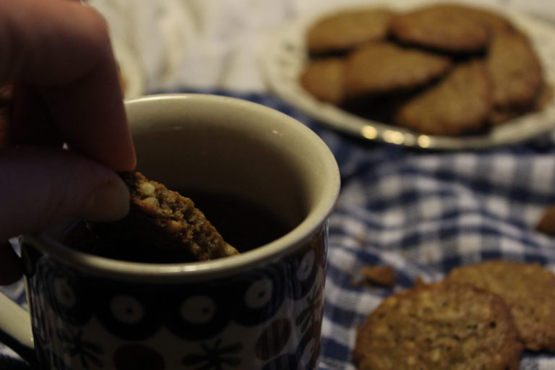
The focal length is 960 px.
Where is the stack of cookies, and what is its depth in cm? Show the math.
Position in the image: (425, 66)
Opposite edges: (310, 56), (544, 82)
Apparent span = sqrt((544 - 310)^2 + (82 - 56)^2) = 235 px
Actual span ≈ 14.0 cm
Depth = focal length * actual span / apparent span = 960 * 14.0 / 235 = 57.2 cm
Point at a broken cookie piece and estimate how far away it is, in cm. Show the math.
Position in the image: (163, 227)
Opposite edges: (88, 222), (237, 251)
Apparent span = sqrt((237 - 88)^2 + (251 - 222)^2) = 152 px
Actual span ≈ 4.1 cm
Depth = focal length * actual span / apparent span = 960 * 4.1 / 152 = 25.9 cm
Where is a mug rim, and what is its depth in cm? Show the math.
Position in the image: (221, 262)
Opposite edges: (67, 264), (336, 167)
Apparent span = sqrt((336 - 67)^2 + (264 - 167)^2) = 286 px
Actual span ≈ 7.2 cm
Depth = focal length * actual span / apparent span = 960 * 7.2 / 286 = 24.2 cm
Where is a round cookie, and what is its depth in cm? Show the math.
Position in the image: (390, 69)
Opposite edges: (345, 74), (451, 63)
Apparent span = sqrt((451 - 345)^2 + (74 - 63)^2) = 107 px
Actual span ≈ 6.2 cm
Depth = focal length * actual span / apparent span = 960 * 6.2 / 107 = 55.6 cm
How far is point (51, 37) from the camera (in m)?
0.218
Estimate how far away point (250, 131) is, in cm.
29.5
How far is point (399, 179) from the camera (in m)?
0.489
